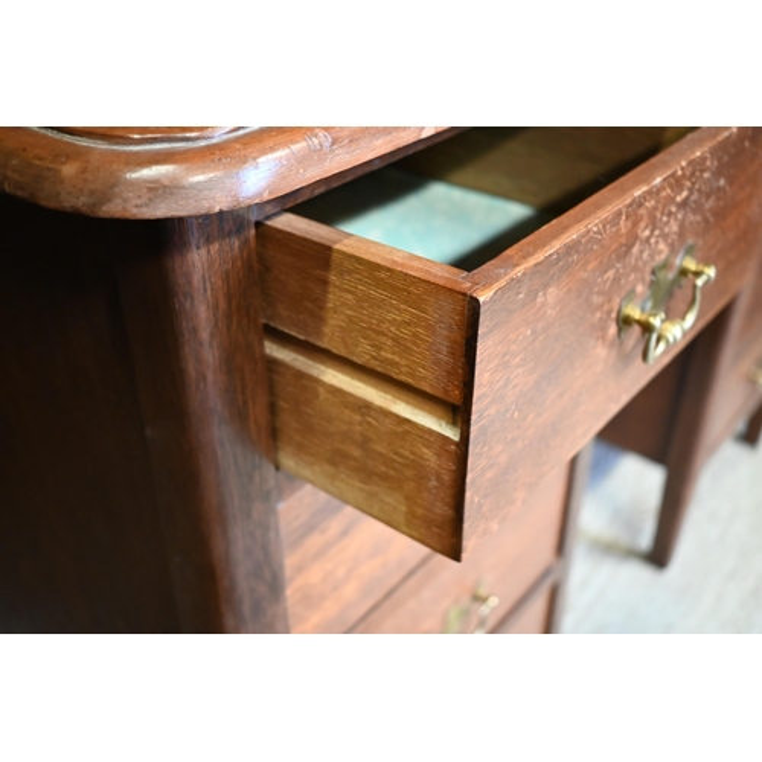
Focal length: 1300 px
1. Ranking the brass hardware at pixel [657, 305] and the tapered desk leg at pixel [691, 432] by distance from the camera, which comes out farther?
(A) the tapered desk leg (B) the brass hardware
A
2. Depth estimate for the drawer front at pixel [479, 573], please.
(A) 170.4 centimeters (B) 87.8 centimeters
B
